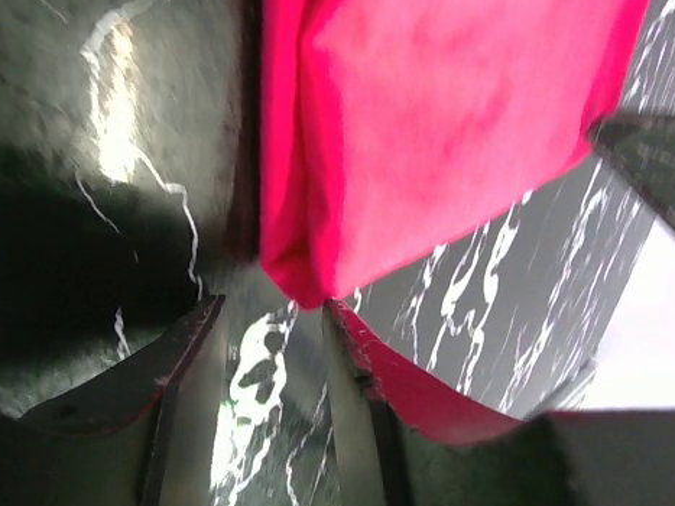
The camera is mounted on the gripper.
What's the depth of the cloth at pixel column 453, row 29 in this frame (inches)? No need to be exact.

Its depth is about 6 inches.

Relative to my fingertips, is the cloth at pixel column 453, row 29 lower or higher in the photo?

In the photo, the cloth at pixel column 453, row 29 appears higher than the fingertips.

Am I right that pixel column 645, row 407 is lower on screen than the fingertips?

Yes.

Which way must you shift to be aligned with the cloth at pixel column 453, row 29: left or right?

Right, I think.

